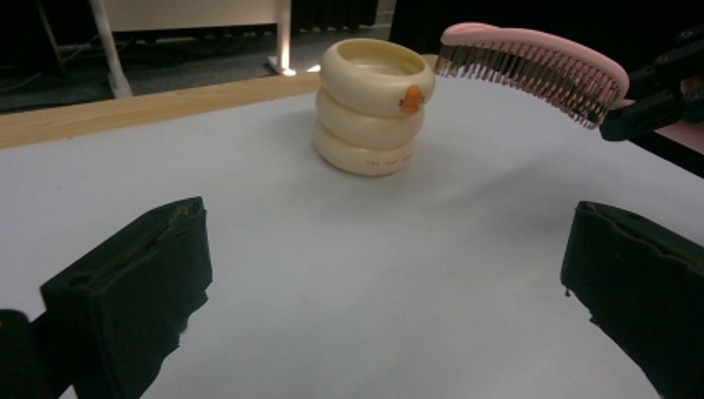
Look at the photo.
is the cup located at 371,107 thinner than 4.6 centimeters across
no

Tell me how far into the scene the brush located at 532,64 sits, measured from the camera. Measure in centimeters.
That's 22.1 centimeters.

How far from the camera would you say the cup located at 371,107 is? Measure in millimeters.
Approximately 290 millimeters.

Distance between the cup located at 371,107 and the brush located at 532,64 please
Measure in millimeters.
My estimate is 118 millimeters.

